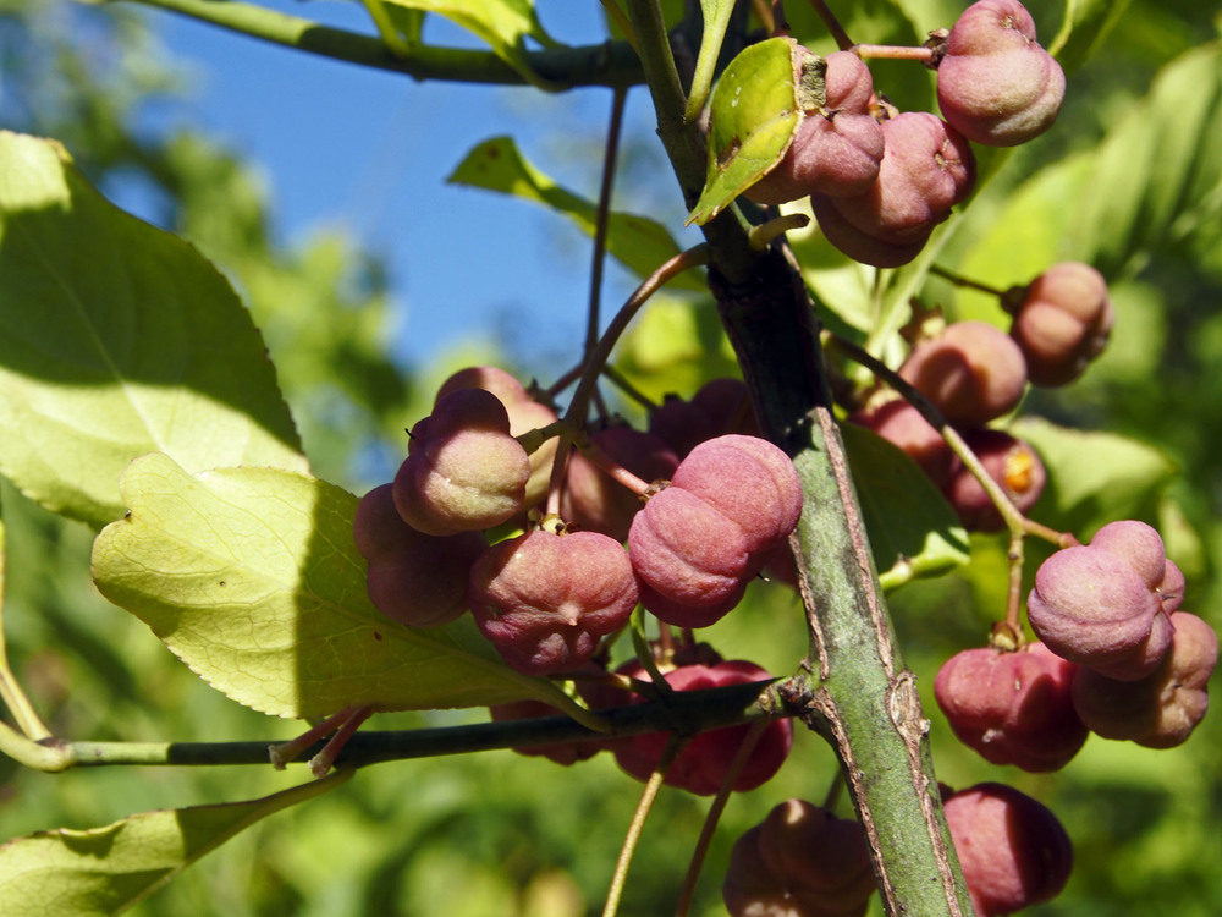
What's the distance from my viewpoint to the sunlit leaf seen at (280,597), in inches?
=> 5.0 inches
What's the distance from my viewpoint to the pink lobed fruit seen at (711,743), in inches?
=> 5.5 inches
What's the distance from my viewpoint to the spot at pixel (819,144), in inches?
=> 4.4 inches
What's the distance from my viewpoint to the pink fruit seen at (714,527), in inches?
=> 4.5 inches
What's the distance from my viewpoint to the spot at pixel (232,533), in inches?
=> 4.9 inches
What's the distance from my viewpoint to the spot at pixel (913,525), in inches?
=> 5.7 inches
